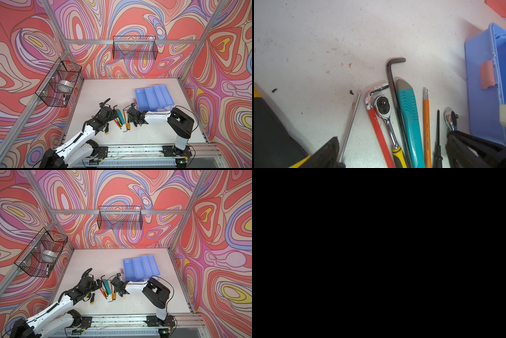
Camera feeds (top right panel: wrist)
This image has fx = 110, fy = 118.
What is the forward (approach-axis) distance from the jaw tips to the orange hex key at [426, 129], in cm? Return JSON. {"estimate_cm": 8.8}
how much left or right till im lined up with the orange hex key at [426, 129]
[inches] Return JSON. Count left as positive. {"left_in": -2.7}
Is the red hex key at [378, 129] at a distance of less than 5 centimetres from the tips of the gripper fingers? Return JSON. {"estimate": false}
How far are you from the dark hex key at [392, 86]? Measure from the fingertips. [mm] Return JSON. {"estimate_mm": 117}
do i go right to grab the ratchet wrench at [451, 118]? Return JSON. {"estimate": true}
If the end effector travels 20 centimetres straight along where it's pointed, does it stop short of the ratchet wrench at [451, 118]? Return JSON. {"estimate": false}
